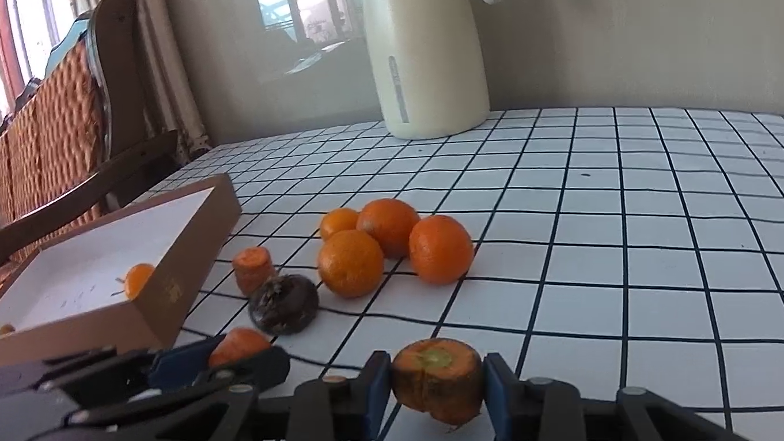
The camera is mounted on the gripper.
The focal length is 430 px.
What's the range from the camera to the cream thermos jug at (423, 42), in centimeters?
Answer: About 42.3 cm
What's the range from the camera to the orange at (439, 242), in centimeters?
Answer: About 23.4 cm
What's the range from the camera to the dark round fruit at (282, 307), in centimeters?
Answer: About 22.7 cm
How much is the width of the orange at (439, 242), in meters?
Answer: About 0.036 m
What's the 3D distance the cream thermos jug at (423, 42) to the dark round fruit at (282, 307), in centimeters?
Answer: About 33.5 cm
